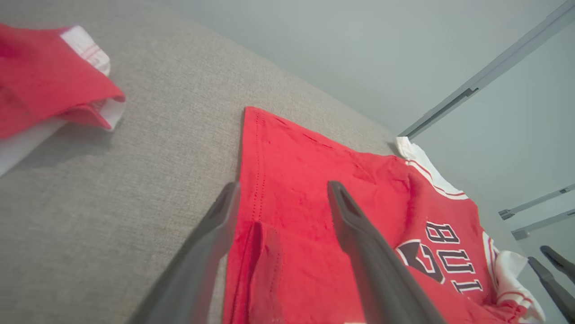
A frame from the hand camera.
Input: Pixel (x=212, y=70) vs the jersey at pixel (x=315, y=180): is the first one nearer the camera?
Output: Nope.
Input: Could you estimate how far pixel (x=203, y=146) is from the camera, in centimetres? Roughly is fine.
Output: Roughly 16 cm.
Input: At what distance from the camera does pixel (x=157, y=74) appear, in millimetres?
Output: Roughly 181 mm.
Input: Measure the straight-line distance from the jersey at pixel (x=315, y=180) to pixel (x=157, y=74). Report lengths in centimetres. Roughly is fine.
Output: Roughly 16 cm.
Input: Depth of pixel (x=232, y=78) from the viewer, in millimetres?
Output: Roughly 234 mm.
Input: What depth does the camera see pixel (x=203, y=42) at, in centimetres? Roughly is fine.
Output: Roughly 25 cm.
